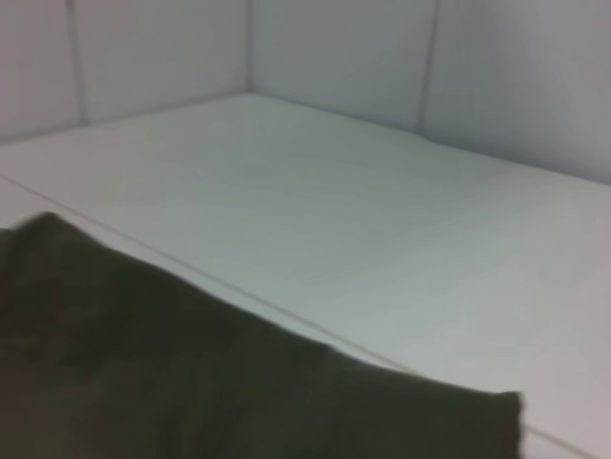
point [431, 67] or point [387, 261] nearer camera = point [387, 261]
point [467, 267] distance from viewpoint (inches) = 23
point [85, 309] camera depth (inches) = 19
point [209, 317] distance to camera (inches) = 19
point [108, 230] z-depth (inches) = 25
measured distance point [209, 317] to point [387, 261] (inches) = 8
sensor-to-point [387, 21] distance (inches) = 38
